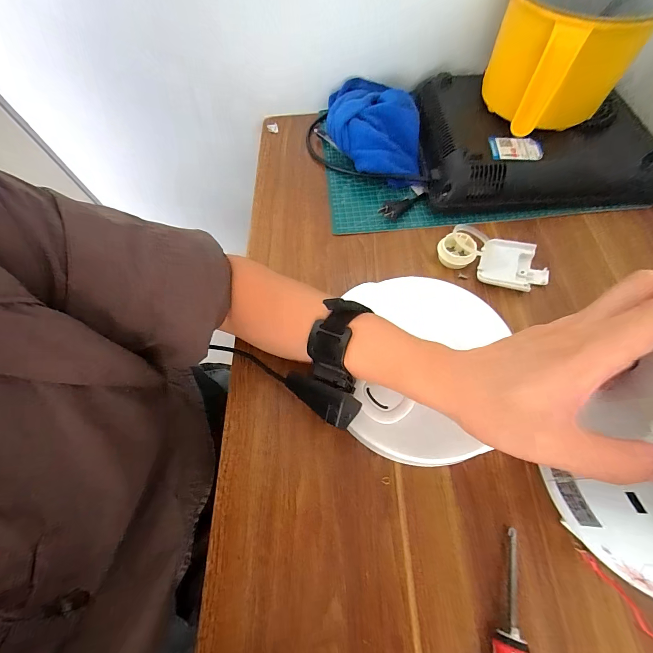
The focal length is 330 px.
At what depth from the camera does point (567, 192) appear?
17.10 inches

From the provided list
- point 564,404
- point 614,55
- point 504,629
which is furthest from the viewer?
point 614,55

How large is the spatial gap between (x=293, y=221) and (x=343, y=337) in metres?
0.252

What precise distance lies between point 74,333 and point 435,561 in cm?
32.4

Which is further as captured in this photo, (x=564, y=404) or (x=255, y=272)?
(x=255, y=272)

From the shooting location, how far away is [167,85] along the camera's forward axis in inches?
18.62

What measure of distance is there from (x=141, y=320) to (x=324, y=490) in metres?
0.219

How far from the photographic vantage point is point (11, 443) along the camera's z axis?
179 mm

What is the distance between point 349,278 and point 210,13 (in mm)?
304

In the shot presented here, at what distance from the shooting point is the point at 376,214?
0.453 m

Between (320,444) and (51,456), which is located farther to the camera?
(320,444)

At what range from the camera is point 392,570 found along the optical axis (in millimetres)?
276

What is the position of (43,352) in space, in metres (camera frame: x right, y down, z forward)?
(-0.158, 0.014, 0.182)

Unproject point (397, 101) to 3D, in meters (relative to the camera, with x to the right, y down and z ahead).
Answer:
(0.102, -0.325, 0.471)

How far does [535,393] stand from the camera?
18.1 centimetres

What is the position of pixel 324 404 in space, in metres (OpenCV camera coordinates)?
(-0.002, 0.066, 0.276)

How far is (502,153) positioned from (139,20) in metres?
0.464

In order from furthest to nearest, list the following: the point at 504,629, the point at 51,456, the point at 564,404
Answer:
1. the point at 504,629
2. the point at 51,456
3. the point at 564,404

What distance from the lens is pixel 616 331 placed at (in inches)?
6.83

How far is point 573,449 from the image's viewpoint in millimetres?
169

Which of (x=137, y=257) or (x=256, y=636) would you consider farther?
(x=256, y=636)

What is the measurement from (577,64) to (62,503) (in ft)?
2.061

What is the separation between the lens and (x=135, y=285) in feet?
0.757
